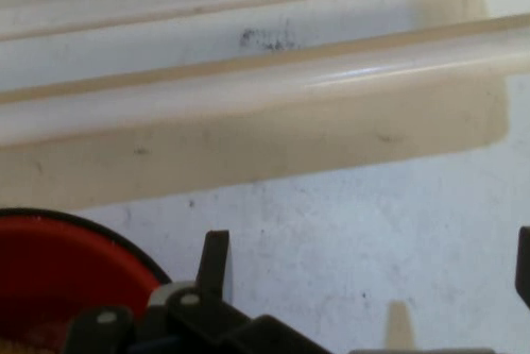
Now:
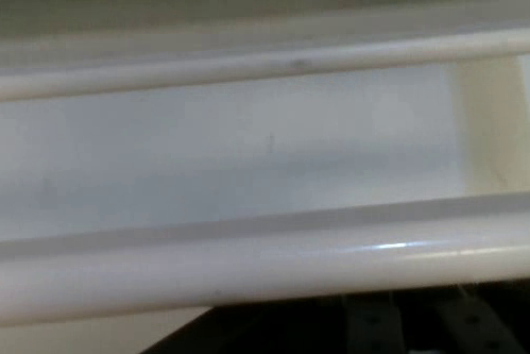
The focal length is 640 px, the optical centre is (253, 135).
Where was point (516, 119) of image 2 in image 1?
out of view
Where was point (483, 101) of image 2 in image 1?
out of view
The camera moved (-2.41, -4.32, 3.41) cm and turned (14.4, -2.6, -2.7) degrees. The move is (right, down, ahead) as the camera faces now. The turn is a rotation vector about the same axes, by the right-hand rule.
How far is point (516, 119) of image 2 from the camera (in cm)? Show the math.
In image 1: out of view, so can't triangulate
Estimated depth ≈ 33.9 cm
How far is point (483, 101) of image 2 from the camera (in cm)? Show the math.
In image 1: out of view, so can't triangulate
Estimated depth ≈ 34.3 cm
